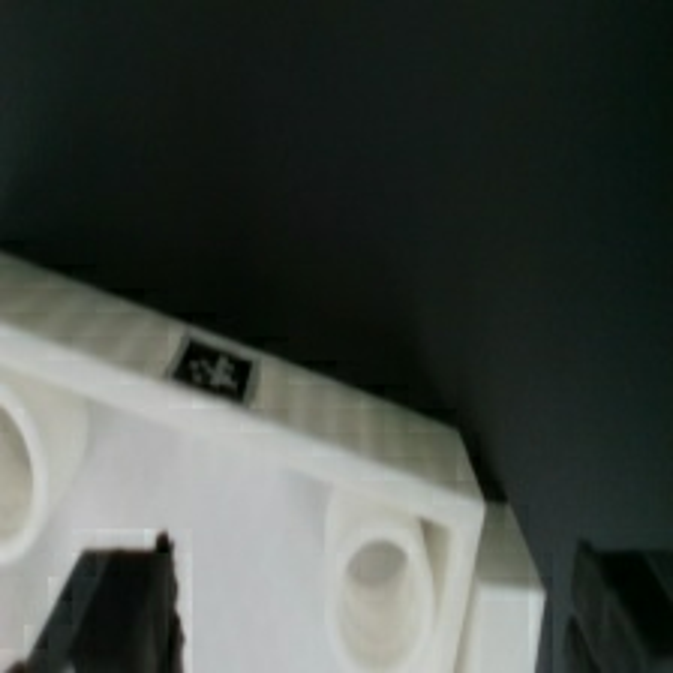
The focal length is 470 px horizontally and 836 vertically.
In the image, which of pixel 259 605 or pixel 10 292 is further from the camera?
pixel 259 605

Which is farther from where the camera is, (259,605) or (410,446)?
(259,605)

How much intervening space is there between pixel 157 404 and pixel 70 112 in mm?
61

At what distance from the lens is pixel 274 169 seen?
6.00 inches

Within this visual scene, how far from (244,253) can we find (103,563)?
0.288 feet

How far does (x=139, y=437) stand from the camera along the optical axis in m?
0.165

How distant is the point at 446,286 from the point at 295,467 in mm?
62

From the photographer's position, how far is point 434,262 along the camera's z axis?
0.159 metres

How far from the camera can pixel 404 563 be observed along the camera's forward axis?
163mm

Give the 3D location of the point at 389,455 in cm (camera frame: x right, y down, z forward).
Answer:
(1.5, 2.1, 14.4)

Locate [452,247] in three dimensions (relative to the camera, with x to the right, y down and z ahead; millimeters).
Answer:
(37, -16, 159)

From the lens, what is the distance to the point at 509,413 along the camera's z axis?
0.169 meters

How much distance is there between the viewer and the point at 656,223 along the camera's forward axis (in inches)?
6.28

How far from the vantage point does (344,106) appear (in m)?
0.150

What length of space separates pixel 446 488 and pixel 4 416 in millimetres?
142

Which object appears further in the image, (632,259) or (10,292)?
(632,259)

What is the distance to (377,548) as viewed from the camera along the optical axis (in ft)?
0.544

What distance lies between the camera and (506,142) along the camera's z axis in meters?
0.154

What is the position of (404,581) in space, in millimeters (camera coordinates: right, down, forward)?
(21, 47, 160)

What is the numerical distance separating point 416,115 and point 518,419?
71 millimetres

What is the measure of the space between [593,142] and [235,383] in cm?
12.2
